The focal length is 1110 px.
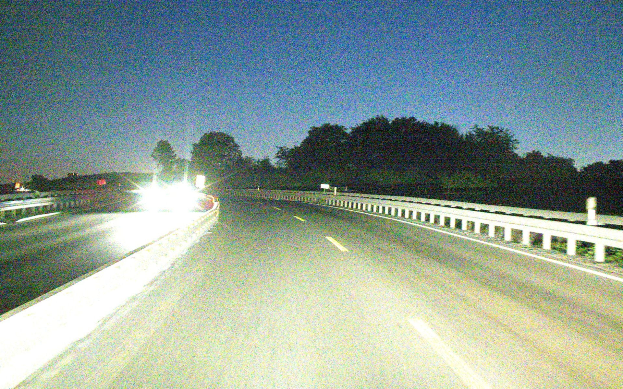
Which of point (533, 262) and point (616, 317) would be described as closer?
point (616, 317)

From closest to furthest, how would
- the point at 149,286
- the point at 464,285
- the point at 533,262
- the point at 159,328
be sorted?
the point at 159,328 → the point at 149,286 → the point at 464,285 → the point at 533,262

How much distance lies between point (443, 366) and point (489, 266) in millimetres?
10640

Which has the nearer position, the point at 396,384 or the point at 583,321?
the point at 396,384

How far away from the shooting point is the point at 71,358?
930 cm

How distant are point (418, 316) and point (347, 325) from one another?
3.71ft

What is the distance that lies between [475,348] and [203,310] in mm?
3893

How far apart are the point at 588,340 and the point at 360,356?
2496 mm

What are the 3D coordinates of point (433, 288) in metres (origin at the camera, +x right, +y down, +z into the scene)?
(1.75, 1.37, 15.63)

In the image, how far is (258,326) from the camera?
11406mm

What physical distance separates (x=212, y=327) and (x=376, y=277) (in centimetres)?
634

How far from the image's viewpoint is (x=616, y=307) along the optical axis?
13448 millimetres

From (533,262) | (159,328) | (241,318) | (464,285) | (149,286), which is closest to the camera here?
(159,328)

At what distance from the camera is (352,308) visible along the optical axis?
13.0 metres

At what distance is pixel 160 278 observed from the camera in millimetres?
16283

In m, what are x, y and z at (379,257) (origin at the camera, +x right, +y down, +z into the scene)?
(1.36, 1.28, 21.52)

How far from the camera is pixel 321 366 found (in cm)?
893

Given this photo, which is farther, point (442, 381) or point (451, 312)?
point (451, 312)

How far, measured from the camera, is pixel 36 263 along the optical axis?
767 inches

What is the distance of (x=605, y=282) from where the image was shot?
650 inches

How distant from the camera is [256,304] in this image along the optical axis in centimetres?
1334

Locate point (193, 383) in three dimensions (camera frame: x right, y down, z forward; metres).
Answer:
(-0.86, 1.42, 8.26)

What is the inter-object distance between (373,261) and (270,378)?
12182 millimetres
